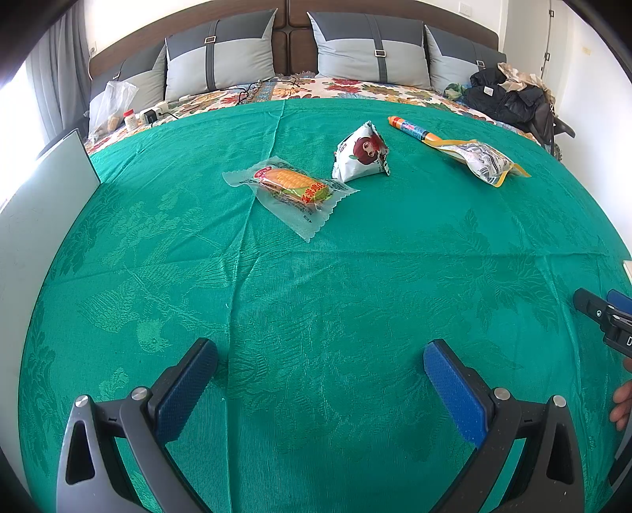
- farther from camera (the surface at (x=287, y=216) vs the surface at (x=185, y=300)): surface at (x=287, y=216)
- the surface at (x=434, y=124) depth from viewpoint (millimeters): 302
- farthest of the surface at (x=496, y=300) and the surface at (x=499, y=166): surface at (x=499, y=166)
